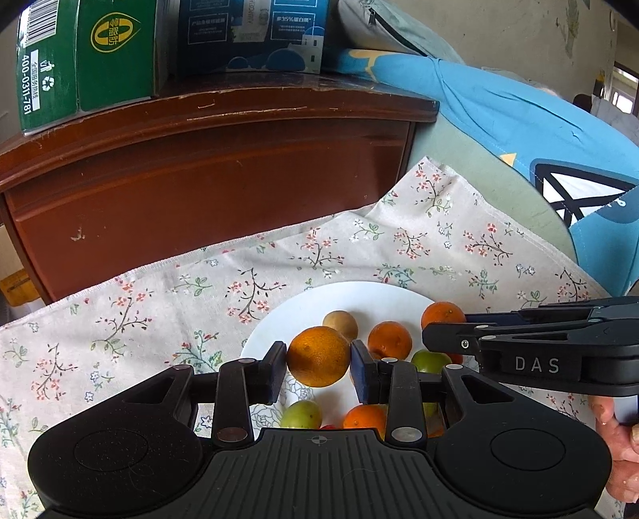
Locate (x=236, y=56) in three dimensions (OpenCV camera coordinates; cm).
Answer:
(-13.0, -34.0, 35.5)

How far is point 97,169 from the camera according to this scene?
173 mm

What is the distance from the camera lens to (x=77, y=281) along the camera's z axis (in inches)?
8.51

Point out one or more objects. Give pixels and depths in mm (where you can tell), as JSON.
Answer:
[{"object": "white plate", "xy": [352, 298], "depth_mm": 262}, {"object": "floral cloth", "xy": [439, 239], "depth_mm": 352}, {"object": "green carton", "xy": [80, 60]}, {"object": "dark blue carton", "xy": [251, 36], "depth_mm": 335}, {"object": "brown wooden cabinet", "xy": [199, 168], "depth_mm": 228}]

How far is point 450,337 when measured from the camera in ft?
0.534

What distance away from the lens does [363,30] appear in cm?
33.0

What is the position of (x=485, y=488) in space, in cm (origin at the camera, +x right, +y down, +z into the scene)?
(3.1, 4.0, 3.9)

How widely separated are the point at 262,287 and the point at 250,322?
0.036 meters

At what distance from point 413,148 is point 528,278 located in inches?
8.70

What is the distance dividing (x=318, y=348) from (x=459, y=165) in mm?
290

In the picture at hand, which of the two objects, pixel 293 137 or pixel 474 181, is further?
pixel 474 181

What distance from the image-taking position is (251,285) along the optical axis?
26.3 centimetres

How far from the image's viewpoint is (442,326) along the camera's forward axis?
169mm

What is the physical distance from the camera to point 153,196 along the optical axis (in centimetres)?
22.0

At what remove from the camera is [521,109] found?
0.217m

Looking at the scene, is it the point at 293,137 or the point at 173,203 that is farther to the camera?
the point at 293,137

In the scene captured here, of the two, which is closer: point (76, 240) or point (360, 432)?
point (360, 432)

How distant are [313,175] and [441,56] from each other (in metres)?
0.291
